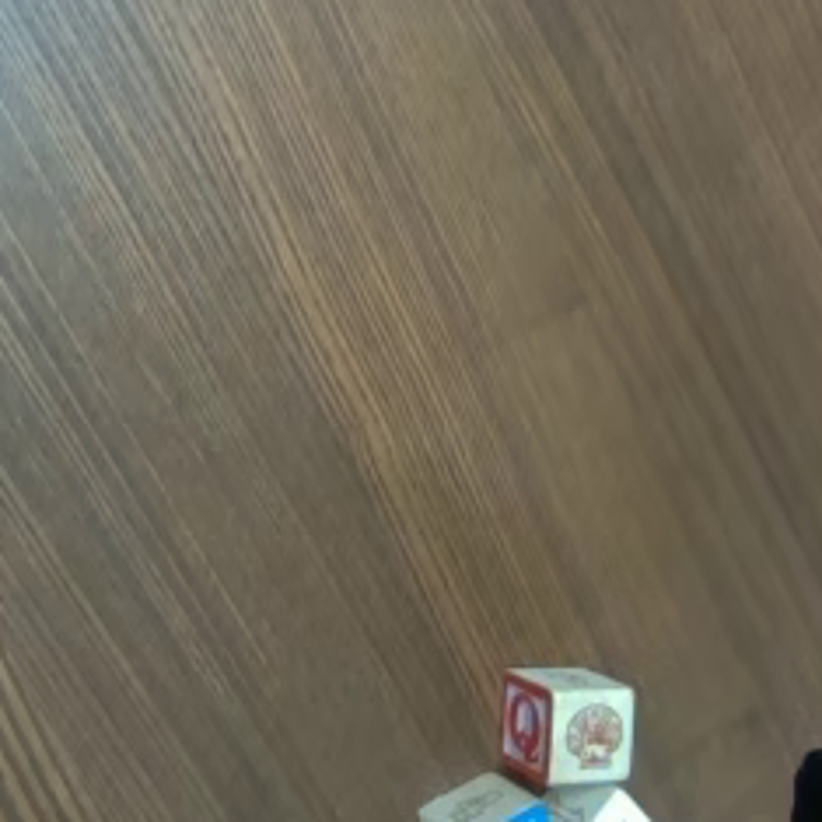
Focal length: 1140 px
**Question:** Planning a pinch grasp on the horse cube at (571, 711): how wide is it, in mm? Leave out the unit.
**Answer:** 39

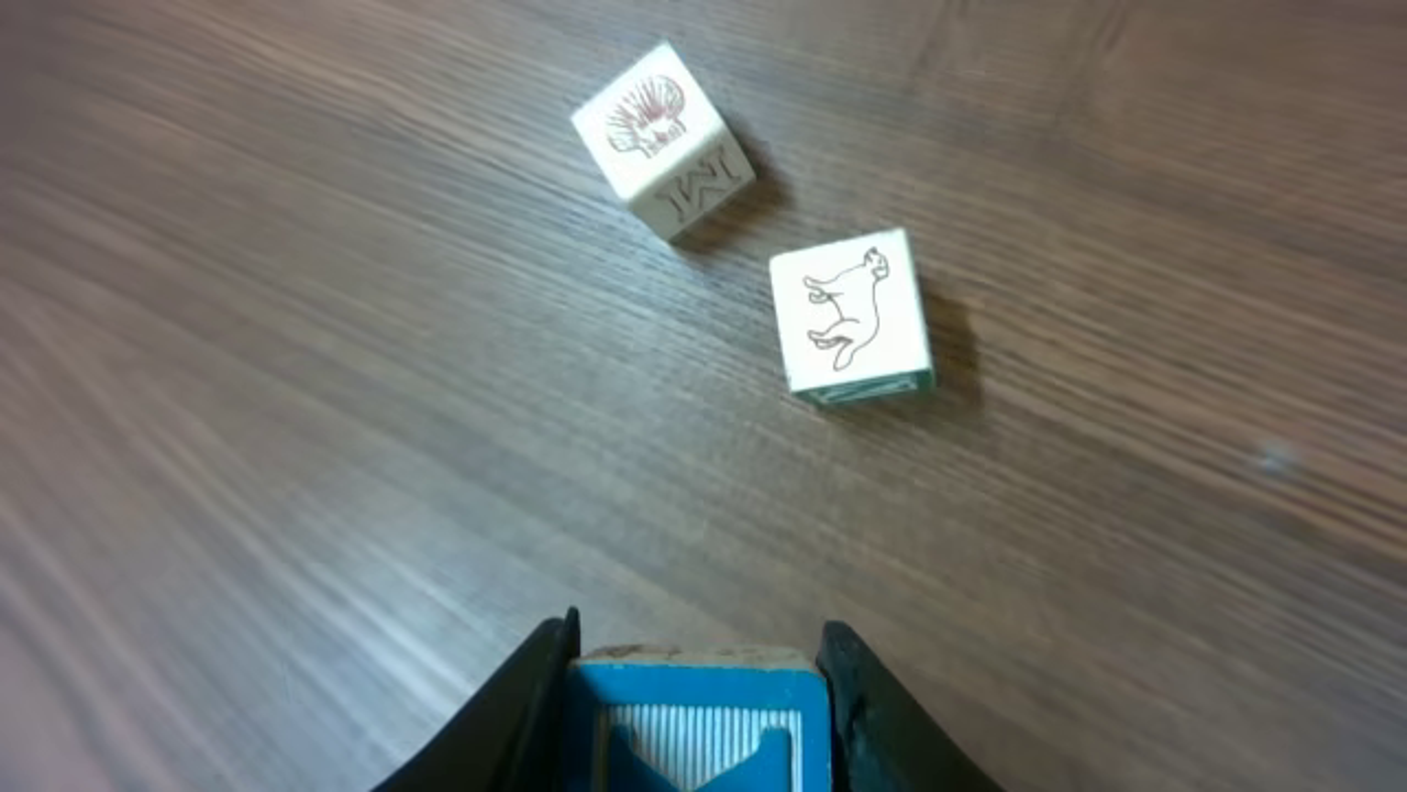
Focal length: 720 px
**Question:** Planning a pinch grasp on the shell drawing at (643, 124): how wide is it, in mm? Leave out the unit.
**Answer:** 21

